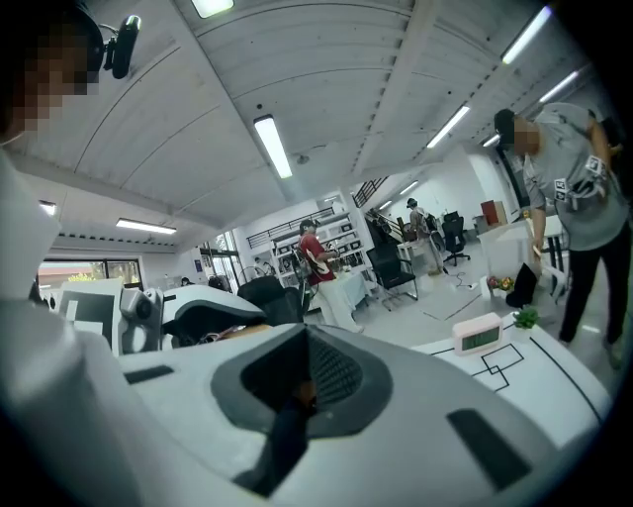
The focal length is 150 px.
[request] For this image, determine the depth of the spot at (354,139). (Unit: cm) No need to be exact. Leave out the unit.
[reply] 223
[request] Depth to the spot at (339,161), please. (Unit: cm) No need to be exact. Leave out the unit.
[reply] 286
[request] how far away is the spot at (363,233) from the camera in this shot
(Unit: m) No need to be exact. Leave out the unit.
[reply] 3.42
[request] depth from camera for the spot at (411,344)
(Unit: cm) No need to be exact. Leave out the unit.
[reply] 123
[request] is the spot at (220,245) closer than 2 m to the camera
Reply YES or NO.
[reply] NO
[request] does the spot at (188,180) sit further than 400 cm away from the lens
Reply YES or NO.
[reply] NO
